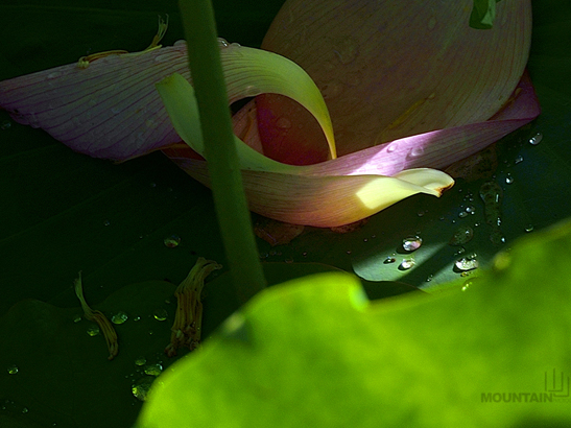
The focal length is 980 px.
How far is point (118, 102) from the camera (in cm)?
27.2
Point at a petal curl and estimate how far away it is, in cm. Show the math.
Pixel: (296, 181)
Edges: (165, 105), (438, 195)
Apparent size = sqrt((438 - 165)^2 + (195 - 105)^2) = 287 px
Physical size ≈ 7.5 cm
Distance = focal length * physical size / apparent size = 980 * 7.5 / 287 = 25.6 cm
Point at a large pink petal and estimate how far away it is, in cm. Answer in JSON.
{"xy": [131, 96], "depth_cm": 27.0}
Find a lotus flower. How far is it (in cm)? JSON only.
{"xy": [358, 74], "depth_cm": 29.1}
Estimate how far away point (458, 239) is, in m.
0.27
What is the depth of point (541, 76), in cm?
30.4
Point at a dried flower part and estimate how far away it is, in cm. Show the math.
Pixel: (190, 307)
Edges: (174, 355), (203, 257)
Apparent size = sqrt((203 - 174)^2 + (355 - 257)^2) = 102 px
Physical size ≈ 2.6 cm
Distance = focal length * physical size / apparent size = 980 * 2.6 / 102 = 25.0 cm
